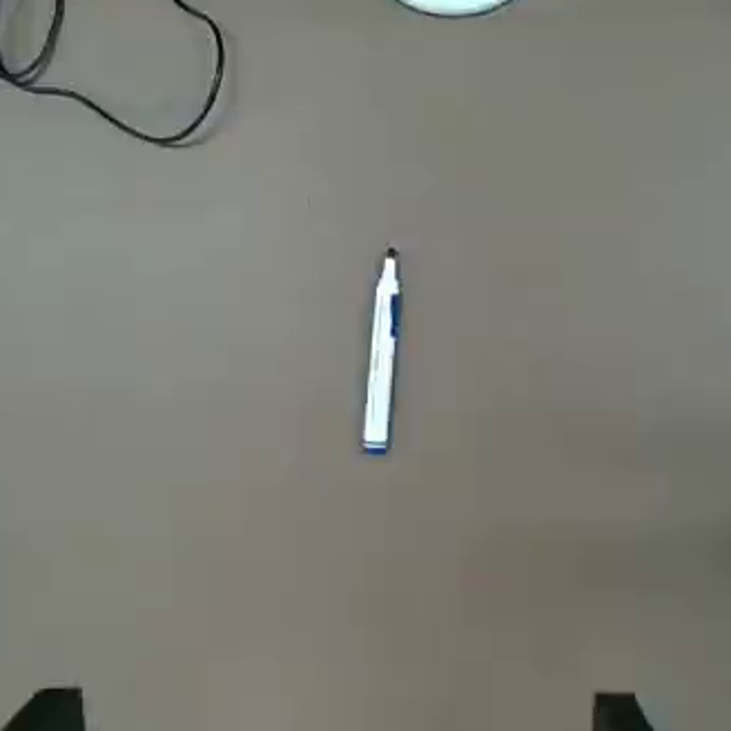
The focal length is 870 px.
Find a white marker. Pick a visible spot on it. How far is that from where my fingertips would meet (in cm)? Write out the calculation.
Where the fingertips would meet: at (343, 705), depth ≈ 15.6 cm
White marker: at (388, 290), depth ≈ 57.6 cm
Ahead = object depth − fingertip depth = 57.6 − 15.6 = 42.0 cm
Right of the fingertips ≈ 0.8 cm
Down from the fingertips ≈ -14.0 cm
Straight-line distance = √(ahead² + right² + down²) = √(42.0² + 0.8² + (-14.0)²) = 44.3 cm
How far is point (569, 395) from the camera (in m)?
0.585
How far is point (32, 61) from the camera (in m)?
0.573
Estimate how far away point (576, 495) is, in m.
0.592
